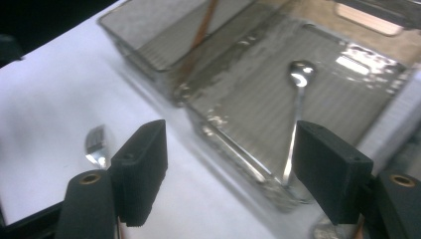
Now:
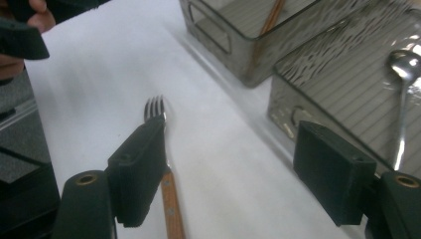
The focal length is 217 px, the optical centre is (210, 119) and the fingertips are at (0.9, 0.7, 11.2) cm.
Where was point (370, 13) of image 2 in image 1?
[270, 30]
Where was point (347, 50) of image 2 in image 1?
[257, 63]
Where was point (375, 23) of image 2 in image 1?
[277, 38]
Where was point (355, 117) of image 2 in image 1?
[263, 124]
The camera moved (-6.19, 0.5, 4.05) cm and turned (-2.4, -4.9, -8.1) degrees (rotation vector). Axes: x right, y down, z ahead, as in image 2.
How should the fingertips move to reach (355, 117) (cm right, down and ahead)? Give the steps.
In image 1: (263, 124)
Lens distortion: small
With the camera's turn undone = (263, 124) rotated by (2.4, 4.9, 8.1) degrees = (282, 124)
Parallax in x = 282 - 355 = -73 px
Pixels from centre = 282 - 210 = 72 px
Depth = (focal length * move right - pixels from centre * move ahead) / parallax = (217 * (-6.19) - 72 * 4.05) / (-73) = (-1343.23 - 291.6) / (-73) = -1634.83 / (-73) = 22.4 cm
Right of the camera: about 15.3 cm
Down from the camera: about -0.3 cm
From the fingertips = (right, down, depth) - fingertips = (15.3, -0.3, 22.4) - (0.9, 0.7, 11.2) = (14.4, -1.0, 11.2) cm
Between the fingers? no
